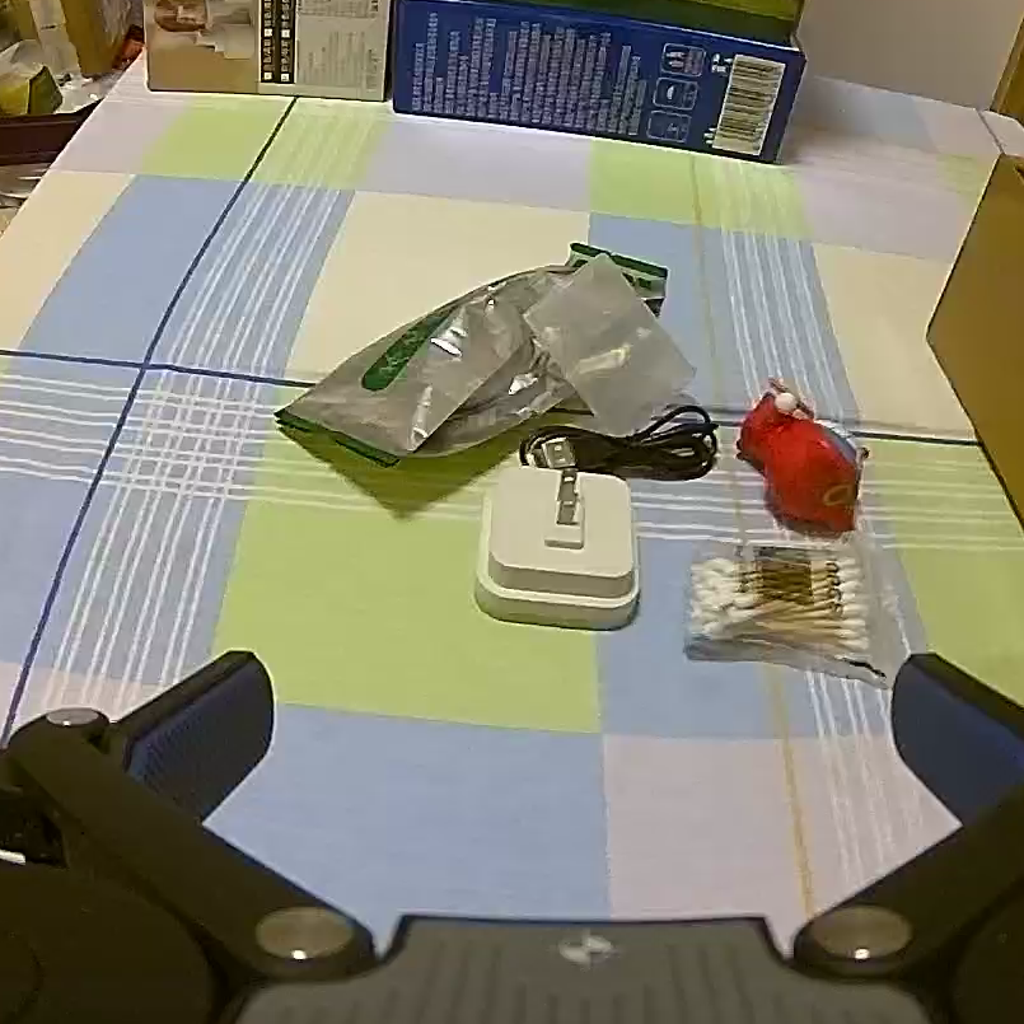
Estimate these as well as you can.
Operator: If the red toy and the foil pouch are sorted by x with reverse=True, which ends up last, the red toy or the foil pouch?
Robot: the foil pouch
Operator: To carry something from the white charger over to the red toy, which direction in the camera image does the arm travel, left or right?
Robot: right
